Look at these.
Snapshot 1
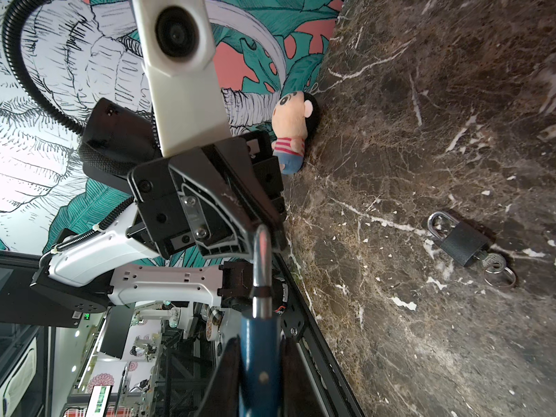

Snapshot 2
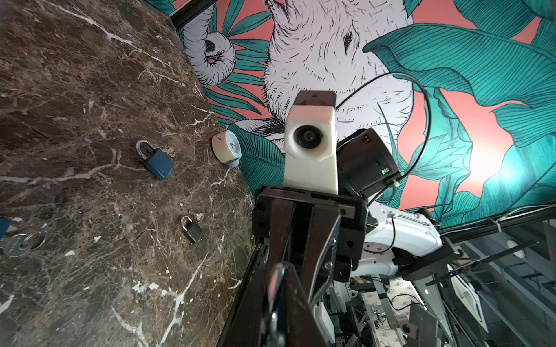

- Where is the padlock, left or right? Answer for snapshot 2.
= left
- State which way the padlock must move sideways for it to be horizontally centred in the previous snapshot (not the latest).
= left
